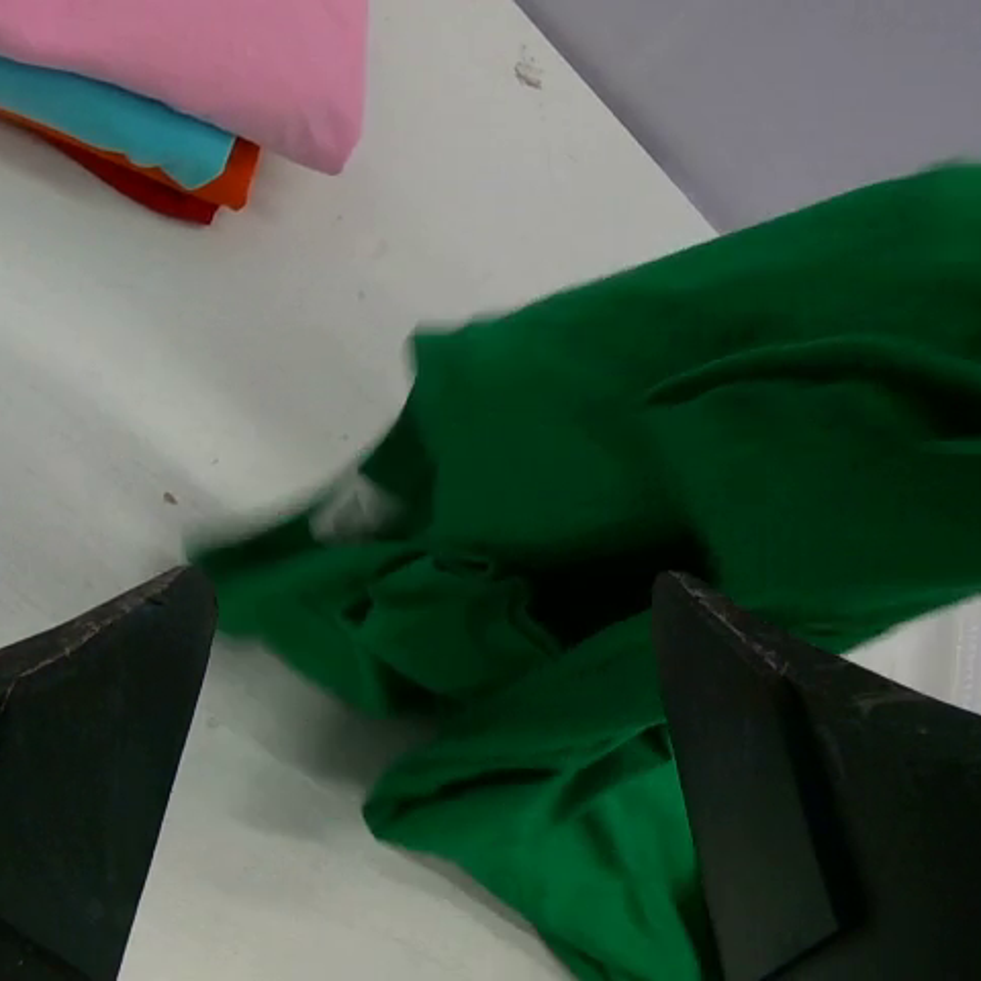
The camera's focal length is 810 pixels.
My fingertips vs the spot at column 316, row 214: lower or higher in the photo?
The fingertips are lower in the photo.

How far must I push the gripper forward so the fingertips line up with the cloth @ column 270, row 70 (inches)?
11.7 inches ahead.

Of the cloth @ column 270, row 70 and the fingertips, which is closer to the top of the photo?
The cloth @ column 270, row 70 is closer to the top edge than the fingertips.

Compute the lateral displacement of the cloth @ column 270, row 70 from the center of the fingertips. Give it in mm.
That's 81 millimeters to the left.

